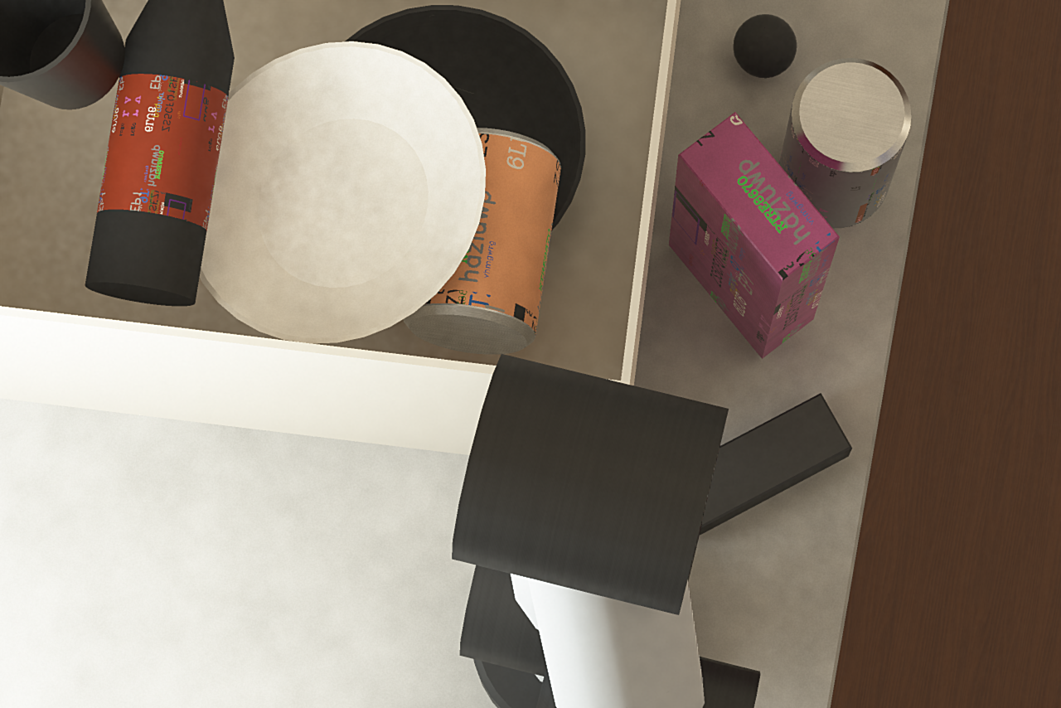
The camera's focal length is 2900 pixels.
- So how far is the plate at (341, 192) from the can at (846, 138)?
- 28 centimetres.
- distance from camera to the box at (749, 235)?
- 152 centimetres.
- Distance of the can at (846, 138) from the lens?
- 160 centimetres.
- Could you estimate how far the plate at (341, 192) is from the camera?
- 161 centimetres.
